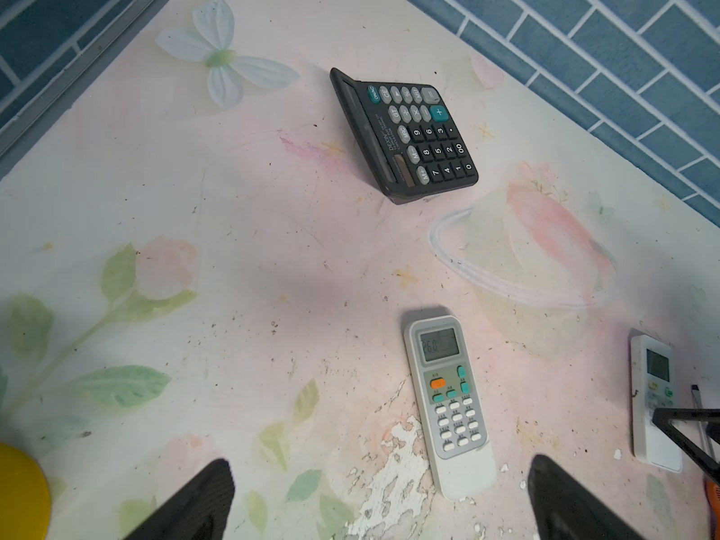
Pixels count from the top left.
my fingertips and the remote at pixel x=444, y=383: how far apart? The distance separating the remote at pixel x=444, y=383 from the fingertips is 174 millimeters.
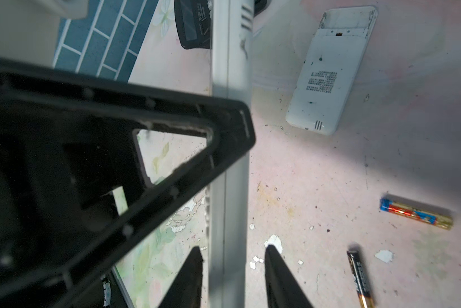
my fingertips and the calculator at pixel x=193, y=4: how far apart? The distance separating the calculator at pixel x=193, y=4 from the fingertips is 379 millimeters.
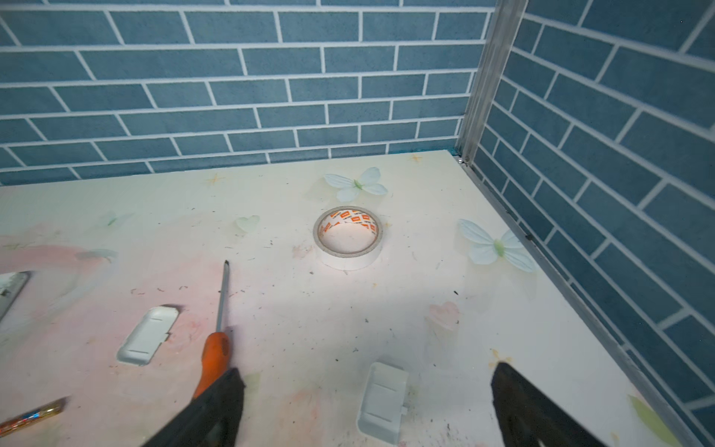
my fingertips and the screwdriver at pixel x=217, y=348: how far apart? The distance separating the screwdriver at pixel x=217, y=348 from the fingertips is 208 millimeters.
